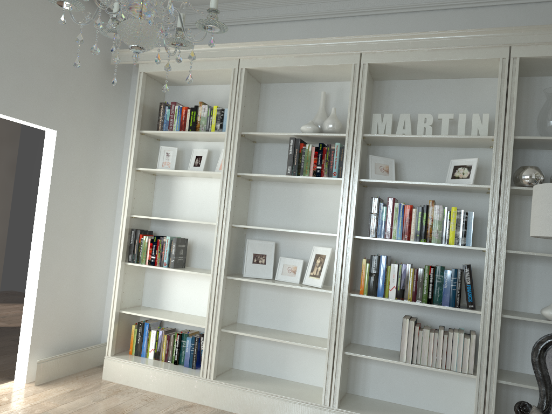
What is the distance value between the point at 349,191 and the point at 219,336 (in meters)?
1.49

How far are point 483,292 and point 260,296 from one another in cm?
174

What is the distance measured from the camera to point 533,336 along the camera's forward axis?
323 centimetres

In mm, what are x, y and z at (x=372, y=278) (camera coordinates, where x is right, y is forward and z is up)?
(674, 3351, -504)

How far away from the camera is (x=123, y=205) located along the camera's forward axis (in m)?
4.08

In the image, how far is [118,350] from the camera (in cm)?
412

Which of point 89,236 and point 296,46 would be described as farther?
point 89,236

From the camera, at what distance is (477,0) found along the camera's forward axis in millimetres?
3514

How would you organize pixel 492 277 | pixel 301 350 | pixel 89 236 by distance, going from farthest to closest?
pixel 89 236 → pixel 301 350 → pixel 492 277

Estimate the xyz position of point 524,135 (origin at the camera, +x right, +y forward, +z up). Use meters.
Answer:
(1.75, 3.36, 0.51)

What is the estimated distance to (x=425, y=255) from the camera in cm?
353

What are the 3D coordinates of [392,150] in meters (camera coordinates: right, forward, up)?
(0.89, 3.68, 0.43)

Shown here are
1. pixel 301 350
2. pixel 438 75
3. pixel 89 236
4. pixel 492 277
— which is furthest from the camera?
pixel 89 236

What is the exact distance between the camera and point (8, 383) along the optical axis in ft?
12.1

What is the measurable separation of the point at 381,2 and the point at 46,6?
2.60 m

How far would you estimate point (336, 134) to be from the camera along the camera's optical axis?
3.51 m

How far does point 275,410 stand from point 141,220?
1.99 metres

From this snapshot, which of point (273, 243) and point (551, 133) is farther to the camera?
point (273, 243)

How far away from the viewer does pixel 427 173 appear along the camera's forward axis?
11.7ft

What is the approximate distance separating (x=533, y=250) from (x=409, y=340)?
3.46 feet

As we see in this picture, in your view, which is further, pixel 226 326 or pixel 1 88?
pixel 226 326

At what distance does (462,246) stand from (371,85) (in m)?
1.41

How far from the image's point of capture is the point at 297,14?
4.02 meters
